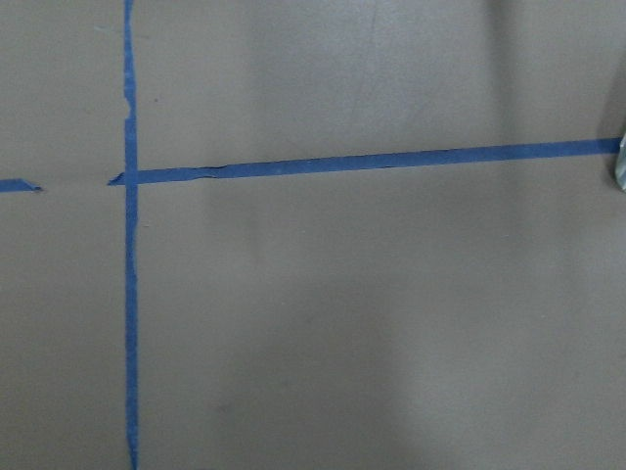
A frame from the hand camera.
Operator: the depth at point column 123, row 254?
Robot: That's 34.1 cm.
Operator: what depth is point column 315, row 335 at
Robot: About 32.2 cm.
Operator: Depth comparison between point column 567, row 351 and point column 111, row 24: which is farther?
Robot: Point column 111, row 24 is deeper.
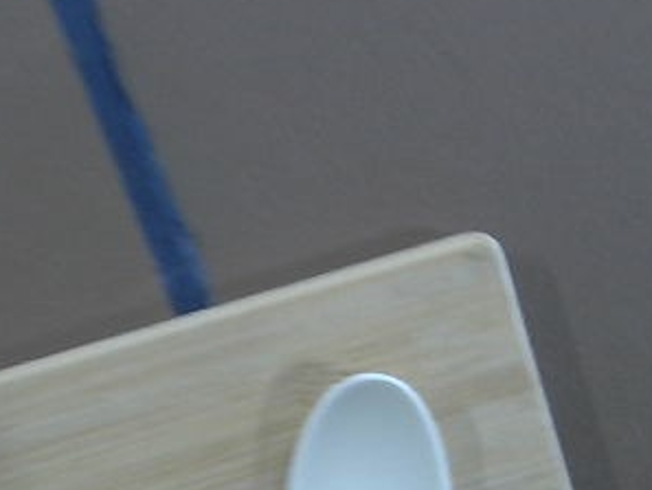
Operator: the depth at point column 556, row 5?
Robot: That's 24.3 cm.
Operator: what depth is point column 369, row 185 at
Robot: About 23.4 cm.
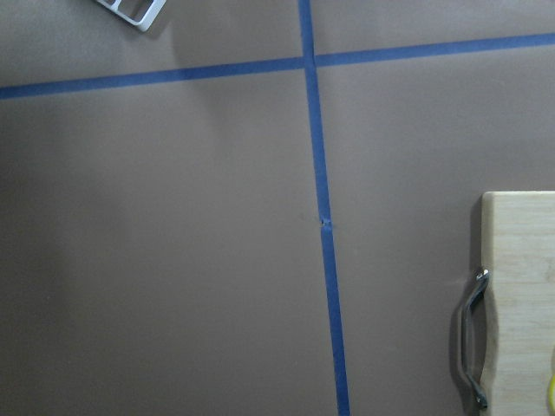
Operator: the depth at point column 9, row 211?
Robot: That's 34.9 cm.
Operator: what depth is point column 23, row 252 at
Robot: About 35.0 cm.
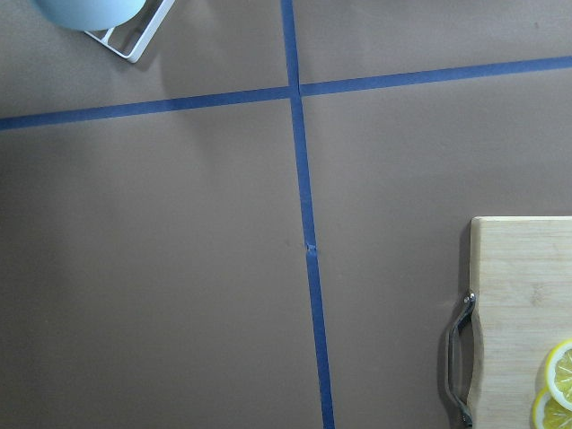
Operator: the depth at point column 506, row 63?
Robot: That's 35.5 cm.
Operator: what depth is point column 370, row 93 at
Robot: About 36.0 cm.
